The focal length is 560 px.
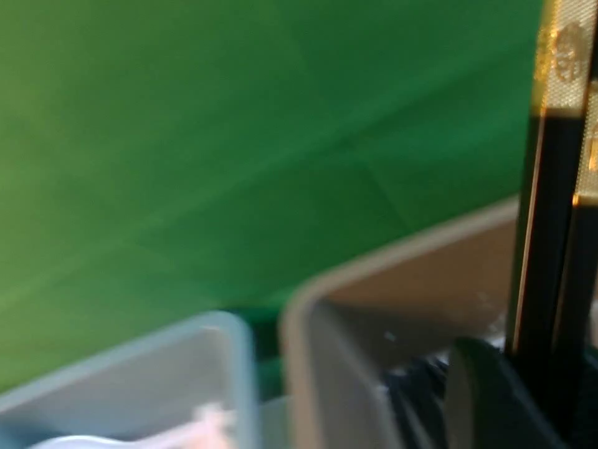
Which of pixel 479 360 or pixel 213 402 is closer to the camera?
pixel 479 360

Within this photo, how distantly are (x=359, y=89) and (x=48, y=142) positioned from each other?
0.149 meters

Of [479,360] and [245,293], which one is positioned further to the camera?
[245,293]

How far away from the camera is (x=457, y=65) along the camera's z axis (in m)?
0.273

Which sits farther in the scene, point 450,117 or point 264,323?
point 264,323

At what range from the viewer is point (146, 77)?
253 millimetres

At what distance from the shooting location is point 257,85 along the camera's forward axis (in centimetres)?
26.4

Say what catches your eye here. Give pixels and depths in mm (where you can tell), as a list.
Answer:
- chopsticks (560, 250)
- brown tub (399, 300): 339 mm

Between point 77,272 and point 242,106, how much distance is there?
0.462 ft

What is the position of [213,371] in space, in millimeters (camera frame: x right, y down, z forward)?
(-58, 100, 383)

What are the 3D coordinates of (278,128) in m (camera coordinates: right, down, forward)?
(-0.010, -0.047, 0.280)

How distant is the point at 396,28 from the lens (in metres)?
0.258

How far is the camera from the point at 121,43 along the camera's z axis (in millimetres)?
244

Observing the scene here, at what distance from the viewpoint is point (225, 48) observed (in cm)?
25.1

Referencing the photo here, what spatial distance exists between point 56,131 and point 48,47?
4.1cm

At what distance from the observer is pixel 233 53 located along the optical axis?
0.830 ft

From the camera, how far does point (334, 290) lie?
331 millimetres

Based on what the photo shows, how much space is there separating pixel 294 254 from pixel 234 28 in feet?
0.450
